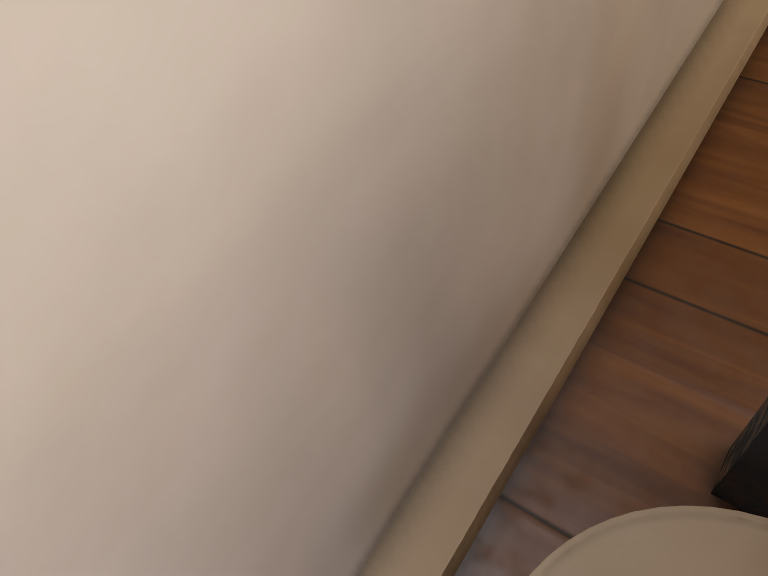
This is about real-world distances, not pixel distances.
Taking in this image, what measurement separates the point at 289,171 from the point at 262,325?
0.303 ft

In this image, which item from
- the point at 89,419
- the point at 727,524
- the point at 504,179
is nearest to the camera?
the point at 89,419

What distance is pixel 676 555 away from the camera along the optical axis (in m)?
0.52

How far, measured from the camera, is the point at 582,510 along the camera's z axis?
0.82 meters

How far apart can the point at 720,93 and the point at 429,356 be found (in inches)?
30.68

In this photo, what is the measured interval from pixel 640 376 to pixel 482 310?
1.035 feet

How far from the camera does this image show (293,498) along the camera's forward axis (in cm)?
51.1

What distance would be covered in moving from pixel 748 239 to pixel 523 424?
1.639 ft

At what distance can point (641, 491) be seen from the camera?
2.688 ft

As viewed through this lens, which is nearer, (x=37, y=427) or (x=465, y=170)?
(x=37, y=427)

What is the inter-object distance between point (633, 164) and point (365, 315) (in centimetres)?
70.2

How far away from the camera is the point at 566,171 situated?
791 millimetres

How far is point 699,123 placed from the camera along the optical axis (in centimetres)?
105.3

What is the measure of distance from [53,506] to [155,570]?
0.12 meters

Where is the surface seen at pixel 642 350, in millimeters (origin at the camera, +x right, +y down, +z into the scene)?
(365, 88, 928)

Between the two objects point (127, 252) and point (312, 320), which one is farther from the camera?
point (312, 320)

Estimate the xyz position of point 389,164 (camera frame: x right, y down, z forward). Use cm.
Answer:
(0.4, -8.0, 42.8)

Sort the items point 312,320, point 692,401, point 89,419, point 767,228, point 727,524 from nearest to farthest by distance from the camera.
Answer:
point 89,419
point 312,320
point 727,524
point 692,401
point 767,228

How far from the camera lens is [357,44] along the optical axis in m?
0.35

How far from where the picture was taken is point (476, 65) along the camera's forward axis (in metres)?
0.48

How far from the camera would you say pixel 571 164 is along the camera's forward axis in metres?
0.80

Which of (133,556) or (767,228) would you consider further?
(767,228)

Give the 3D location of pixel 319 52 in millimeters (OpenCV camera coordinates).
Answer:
(-32, -116, 325)
